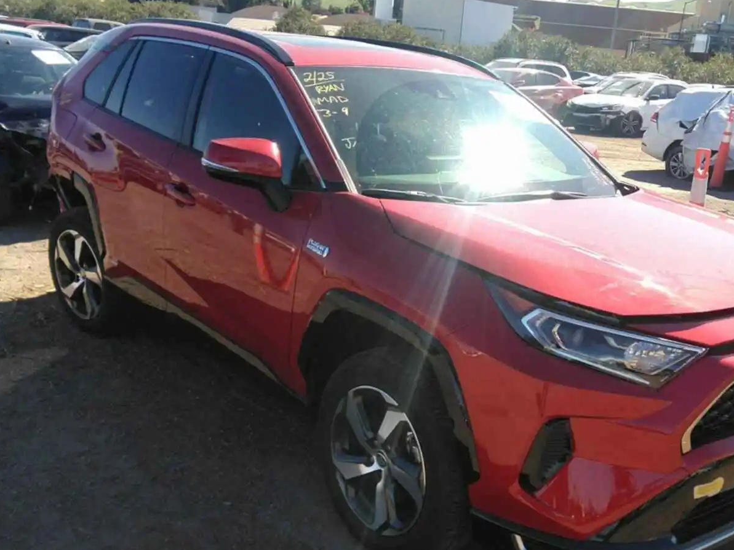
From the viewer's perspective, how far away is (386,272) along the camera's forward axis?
3.07 m

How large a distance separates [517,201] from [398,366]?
0.93m

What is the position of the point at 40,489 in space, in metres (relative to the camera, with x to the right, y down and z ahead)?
(-1.43, 0.94, 3.81)

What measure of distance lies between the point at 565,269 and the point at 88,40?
18.8 metres

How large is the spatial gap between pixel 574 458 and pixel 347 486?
1108mm

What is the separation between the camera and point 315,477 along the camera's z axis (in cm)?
393

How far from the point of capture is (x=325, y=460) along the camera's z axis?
3463mm

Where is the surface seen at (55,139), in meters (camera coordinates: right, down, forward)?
(-1.92, -0.83, 5.48)

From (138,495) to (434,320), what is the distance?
5.67ft

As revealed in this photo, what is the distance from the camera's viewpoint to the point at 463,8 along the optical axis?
6487cm

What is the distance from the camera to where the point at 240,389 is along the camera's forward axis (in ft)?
15.8

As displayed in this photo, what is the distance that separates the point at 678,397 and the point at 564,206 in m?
1.17

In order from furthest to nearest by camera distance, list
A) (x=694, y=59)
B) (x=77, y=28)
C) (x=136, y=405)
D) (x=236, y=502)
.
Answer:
1. (x=694, y=59)
2. (x=77, y=28)
3. (x=136, y=405)
4. (x=236, y=502)

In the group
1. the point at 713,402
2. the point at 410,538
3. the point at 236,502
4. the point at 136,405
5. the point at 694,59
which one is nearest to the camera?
the point at 713,402

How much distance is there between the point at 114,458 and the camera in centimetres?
408

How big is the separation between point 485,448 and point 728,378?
77 cm

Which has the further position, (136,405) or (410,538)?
(136,405)

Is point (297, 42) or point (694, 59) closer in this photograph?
point (297, 42)

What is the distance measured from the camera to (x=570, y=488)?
2585 mm

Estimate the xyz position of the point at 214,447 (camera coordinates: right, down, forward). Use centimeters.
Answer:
(-74, 84, 418)

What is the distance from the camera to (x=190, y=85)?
14.5ft

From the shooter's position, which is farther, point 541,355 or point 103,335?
point 103,335

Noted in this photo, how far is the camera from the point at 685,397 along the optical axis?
2523mm
